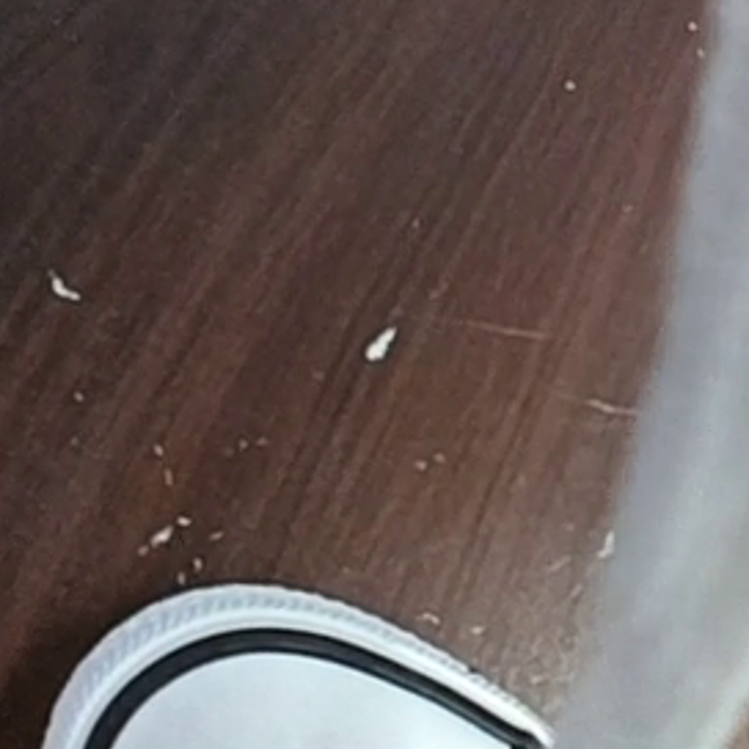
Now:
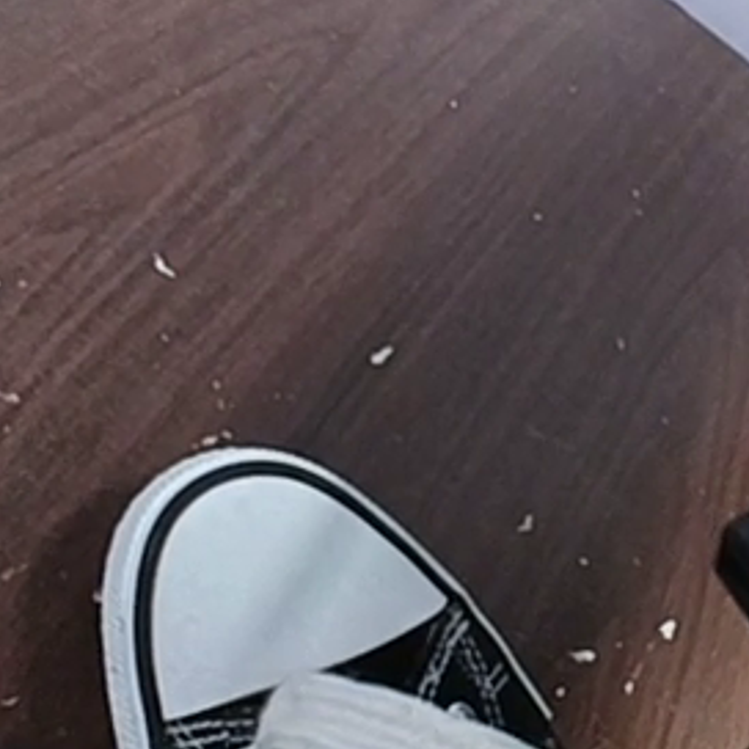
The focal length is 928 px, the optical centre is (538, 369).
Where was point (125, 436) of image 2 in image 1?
[48, 559]
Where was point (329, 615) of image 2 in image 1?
out of view
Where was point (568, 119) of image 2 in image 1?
out of view
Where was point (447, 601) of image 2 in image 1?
out of view
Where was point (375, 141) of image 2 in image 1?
[337, 25]
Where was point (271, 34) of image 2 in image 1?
out of view
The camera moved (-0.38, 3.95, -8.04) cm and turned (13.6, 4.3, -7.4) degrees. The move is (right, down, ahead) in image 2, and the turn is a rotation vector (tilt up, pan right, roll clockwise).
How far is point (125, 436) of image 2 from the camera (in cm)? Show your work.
In image 1: (48, 559)
Lens distortion: too large to triangulate
Depth ≈ 21.3 cm
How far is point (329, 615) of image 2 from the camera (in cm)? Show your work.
In image 1: out of view, so can't triangulate
Depth ≈ 17.5 cm
